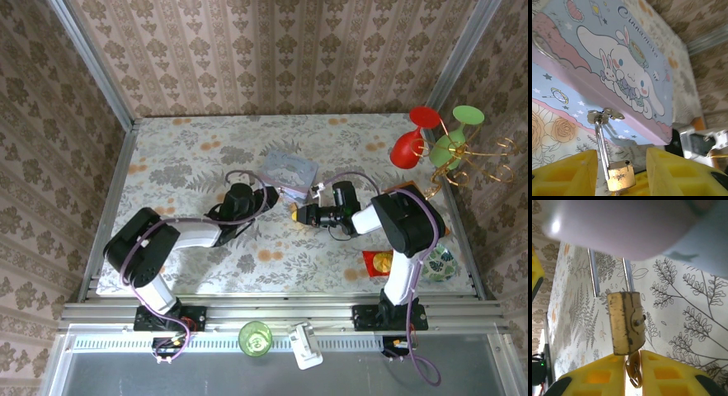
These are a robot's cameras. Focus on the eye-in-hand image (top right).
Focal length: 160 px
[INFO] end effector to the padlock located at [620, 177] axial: 1.6 in
